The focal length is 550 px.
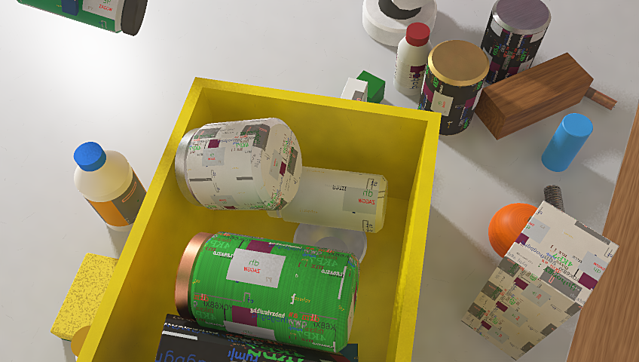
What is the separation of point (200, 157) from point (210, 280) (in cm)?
12.4

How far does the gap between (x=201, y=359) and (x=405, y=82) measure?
48.2 cm

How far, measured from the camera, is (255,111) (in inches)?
23.44

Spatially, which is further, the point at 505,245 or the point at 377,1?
the point at 377,1

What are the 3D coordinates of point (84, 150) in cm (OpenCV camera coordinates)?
(-25.2, -3.3, 58.9)

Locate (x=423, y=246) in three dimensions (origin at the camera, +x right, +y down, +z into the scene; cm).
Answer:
(9.1, 5.7, 47.9)

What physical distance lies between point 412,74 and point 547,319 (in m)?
0.378

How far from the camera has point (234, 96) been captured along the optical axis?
0.579m

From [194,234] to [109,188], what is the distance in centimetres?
10.4

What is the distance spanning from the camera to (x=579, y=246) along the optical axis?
45.7 cm

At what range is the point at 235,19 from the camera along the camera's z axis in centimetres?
86.6

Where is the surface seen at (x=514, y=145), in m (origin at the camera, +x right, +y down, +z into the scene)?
(0.259, -0.047, 0.732)

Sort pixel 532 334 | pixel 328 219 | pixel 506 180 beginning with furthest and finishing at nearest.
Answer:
pixel 506 180
pixel 328 219
pixel 532 334

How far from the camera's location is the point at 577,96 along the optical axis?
2.443ft

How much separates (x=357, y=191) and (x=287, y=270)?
16.4 cm

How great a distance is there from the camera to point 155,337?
0.563 metres

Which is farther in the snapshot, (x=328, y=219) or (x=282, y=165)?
(x=328, y=219)

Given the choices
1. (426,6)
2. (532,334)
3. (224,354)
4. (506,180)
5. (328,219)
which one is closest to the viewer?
(224,354)

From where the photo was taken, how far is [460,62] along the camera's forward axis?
66.3cm

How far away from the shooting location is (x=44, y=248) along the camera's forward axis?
67.5 cm

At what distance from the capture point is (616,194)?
4.628 feet

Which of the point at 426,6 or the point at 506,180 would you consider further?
the point at 426,6

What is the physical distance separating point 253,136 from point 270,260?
11.5 centimetres
